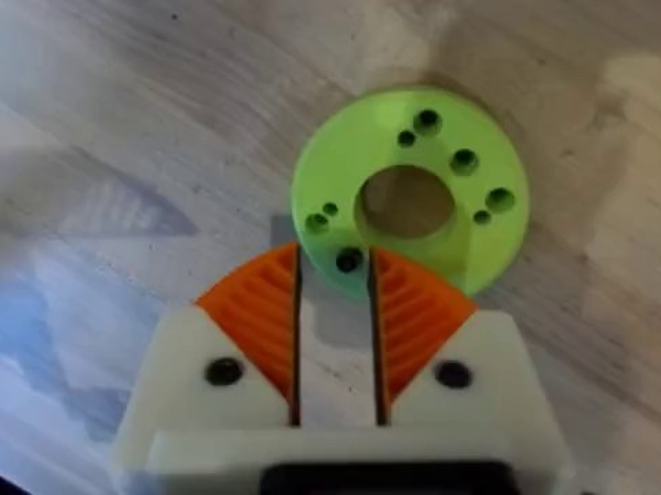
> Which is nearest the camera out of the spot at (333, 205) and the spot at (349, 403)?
The spot at (333, 205)
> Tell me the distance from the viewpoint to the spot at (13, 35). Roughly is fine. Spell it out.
Twenty-one centimetres
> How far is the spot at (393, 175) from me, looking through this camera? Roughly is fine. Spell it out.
Twenty centimetres
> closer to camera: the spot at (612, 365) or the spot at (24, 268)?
The spot at (612, 365)
